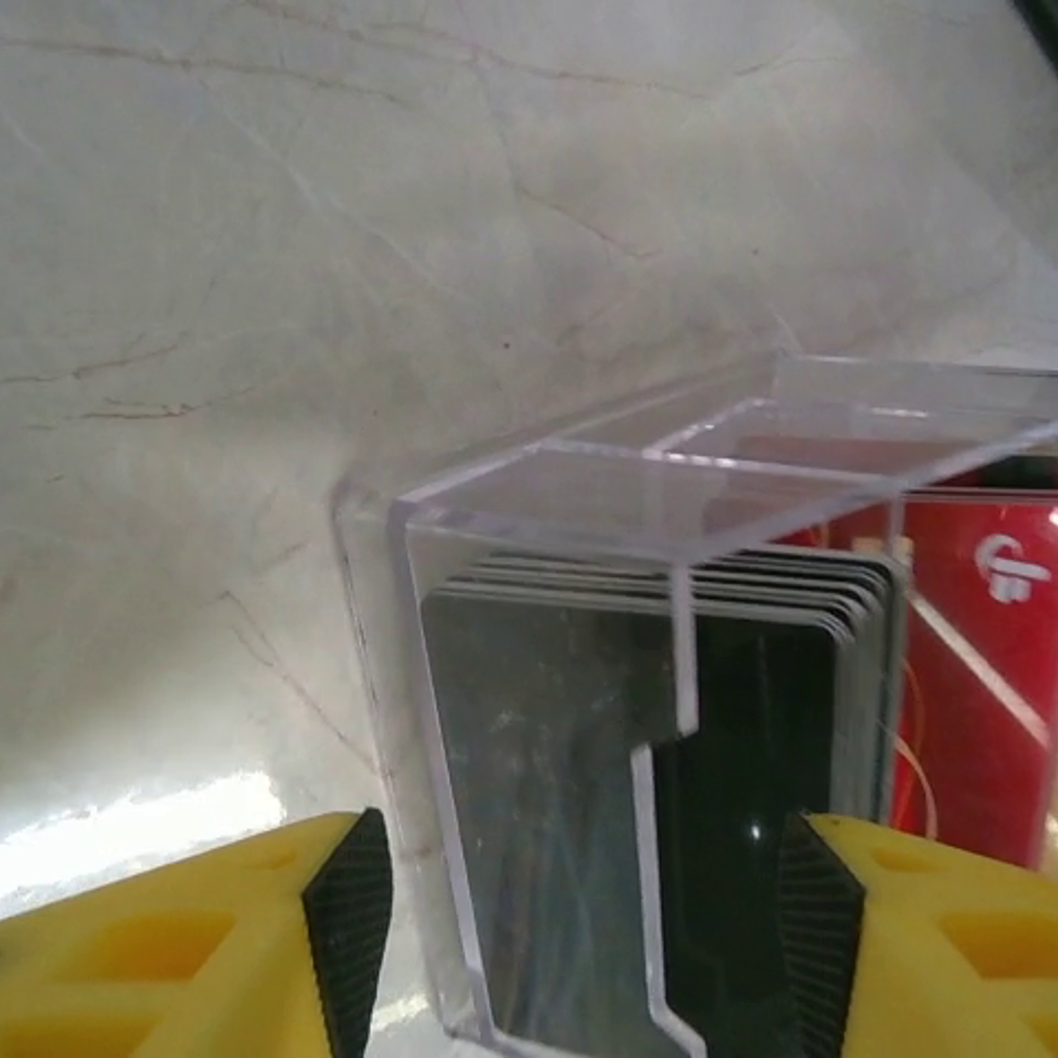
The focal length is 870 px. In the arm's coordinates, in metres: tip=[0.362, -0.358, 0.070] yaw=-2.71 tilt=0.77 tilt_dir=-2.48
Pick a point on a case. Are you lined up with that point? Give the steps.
Case: pixel (490, 816)
Going straight down, the gripper lands at: (361, 707)
Gap right in the picture ~ 0.010 m
Gap up in the picture ~ -0.016 m
Picture right, in the arm's axes = (cos(yaw), sin(yaw)) = (cos(-2.71), sin(-2.71)) = (-0.908, -0.418)
Picture up, in the arm's axes = (-sin(yaw), cos(yaw)) = (0.418, -0.908)
Move = gap right * picture right + gap up * picture up = 0.010 * (-0.908, -0.418) + (-0.016) * (0.418, -0.908) = (-0.016, 0.010) m
New position = tip + move = (0.362, -0.358) + (-0.016, 0.010) = (0.346, -0.348) m
Length of the move = sqrt((-0.016)**2 + 0.010**2) = 0.019 m
Lined up (within 0.02 m)? 0.019 < 0.02, so yes
